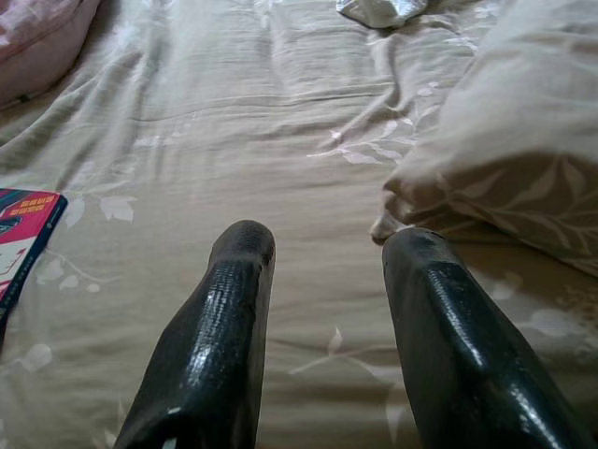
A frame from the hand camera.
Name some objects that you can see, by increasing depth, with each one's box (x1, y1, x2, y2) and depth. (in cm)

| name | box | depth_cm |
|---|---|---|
| beige floral pillow | [373, 0, 598, 276] | 27.6 |
| red and blue book | [0, 189, 67, 347] | 36.2 |
| pink pillow | [0, 0, 100, 108] | 47.7 |

